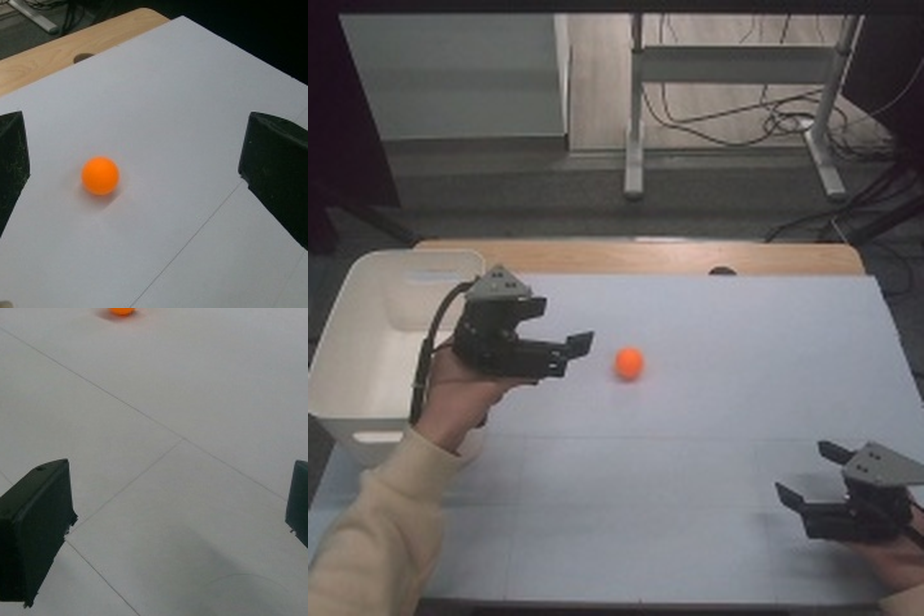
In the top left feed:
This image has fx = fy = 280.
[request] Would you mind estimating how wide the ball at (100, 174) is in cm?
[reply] 3.9 centimetres.
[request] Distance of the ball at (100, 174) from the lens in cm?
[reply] 28.6 centimetres.
